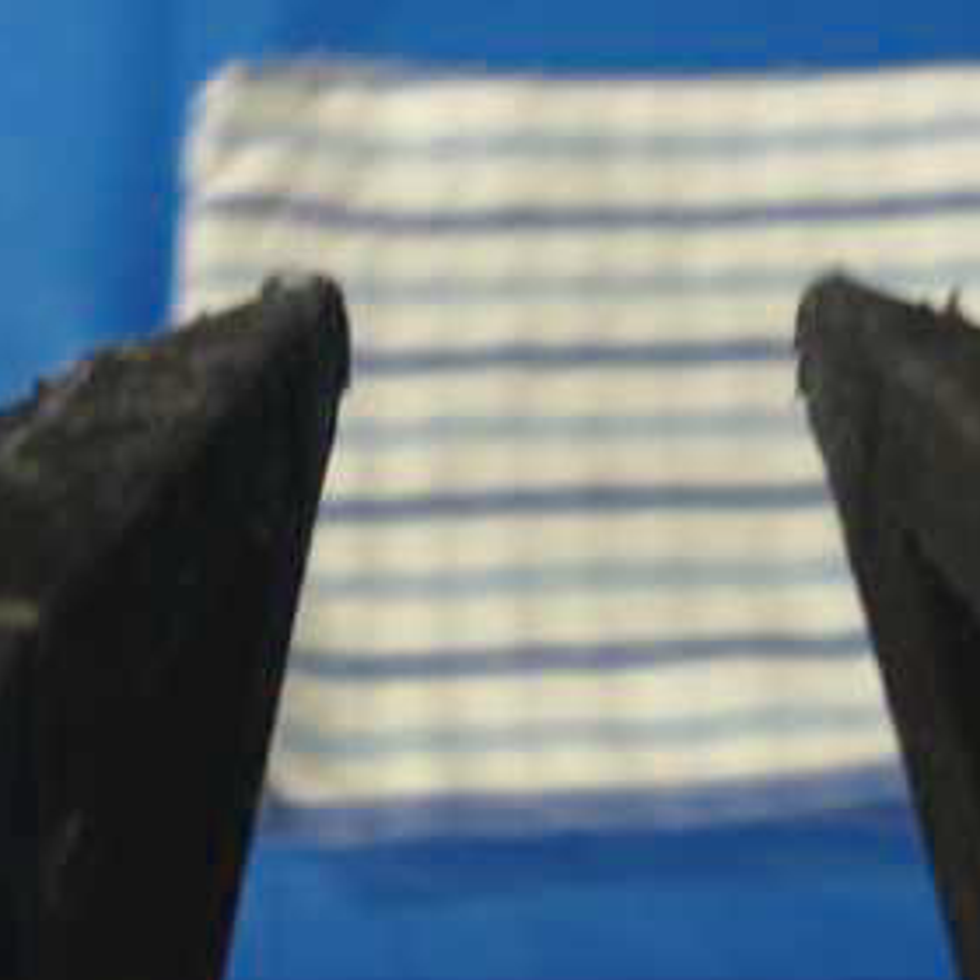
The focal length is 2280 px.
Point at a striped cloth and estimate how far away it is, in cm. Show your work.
Location: (649, 404)
Opposite edges: (692, 74), (727, 825)
Size in pixels = √((727 - 692)² + (825 - 74)²) = 752 px
True size ≈ 13.4 cm
Distance from the camera = focal length × true size / size in pixels = 2280 × 13.4 / 752 = 40.6 cm
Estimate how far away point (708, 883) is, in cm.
35.6
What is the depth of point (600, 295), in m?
0.397
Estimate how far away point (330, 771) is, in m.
0.355
